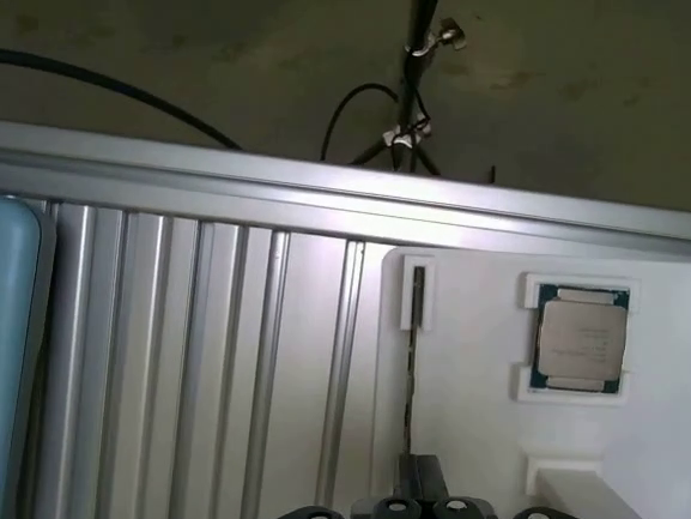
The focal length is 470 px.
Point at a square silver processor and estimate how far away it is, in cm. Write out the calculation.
Pixel: (581, 342)
Endpoints: (539, 337), (624, 345)
Size in the image = √((624 - 539)² + (345 - 337)²) = 85 px
Real size ≈ 4.2 cm
Distance from the camera = focal length × real size / size in the image = 470 × 4.2 / 85 = 23.2 cm
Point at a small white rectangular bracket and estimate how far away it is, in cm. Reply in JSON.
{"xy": [426, 263], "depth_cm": 21.6}
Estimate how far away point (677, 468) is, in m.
0.245
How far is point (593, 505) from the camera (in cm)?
20.1
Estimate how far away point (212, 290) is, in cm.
24.5
